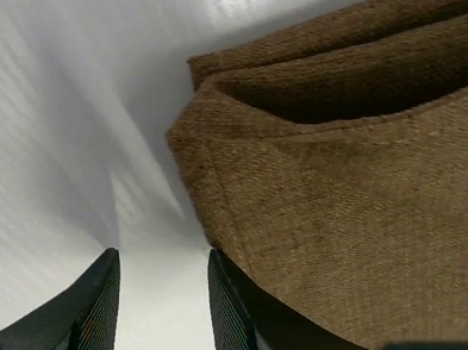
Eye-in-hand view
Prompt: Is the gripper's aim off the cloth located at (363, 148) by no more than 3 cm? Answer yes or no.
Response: no

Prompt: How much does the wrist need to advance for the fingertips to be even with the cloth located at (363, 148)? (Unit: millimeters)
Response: 12 mm from the fingertips.

